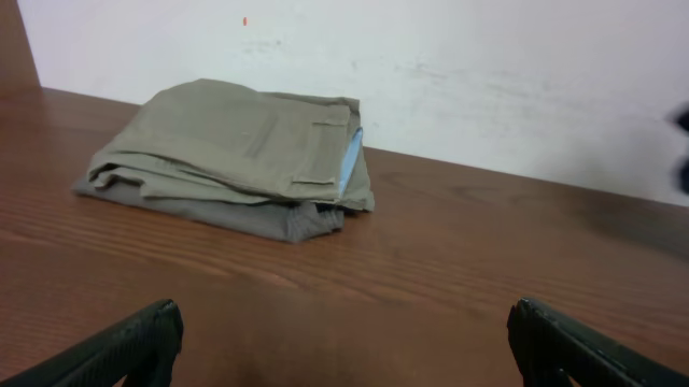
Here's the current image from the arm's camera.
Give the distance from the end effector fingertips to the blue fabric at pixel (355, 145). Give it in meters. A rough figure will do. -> Something like 0.41 m.
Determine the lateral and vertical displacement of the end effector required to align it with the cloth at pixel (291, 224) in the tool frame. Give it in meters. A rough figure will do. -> Move the gripper 0.06 m to the left and 0.12 m down.
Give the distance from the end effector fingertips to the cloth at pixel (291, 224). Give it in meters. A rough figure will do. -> Something like 0.28 m.
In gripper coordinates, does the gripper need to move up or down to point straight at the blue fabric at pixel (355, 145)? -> The gripper should go down.
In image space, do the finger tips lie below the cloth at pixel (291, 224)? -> Yes.
